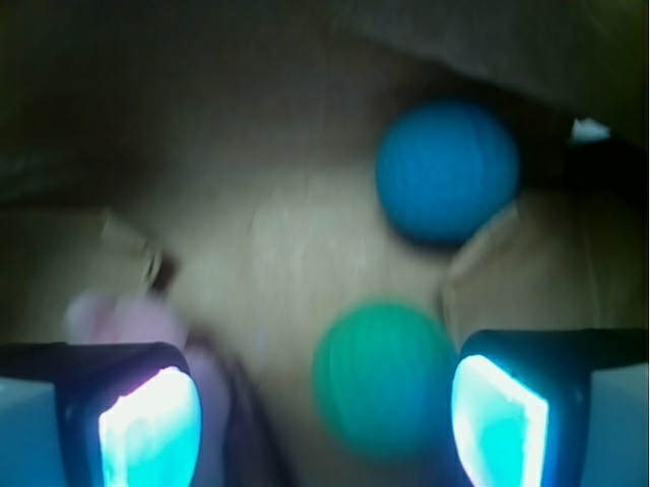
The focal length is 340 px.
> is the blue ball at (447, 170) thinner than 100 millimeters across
Yes.
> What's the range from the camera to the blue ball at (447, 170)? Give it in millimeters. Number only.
91
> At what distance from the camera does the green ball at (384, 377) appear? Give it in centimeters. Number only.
7.6
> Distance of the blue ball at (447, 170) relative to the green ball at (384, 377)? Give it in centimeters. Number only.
5.7
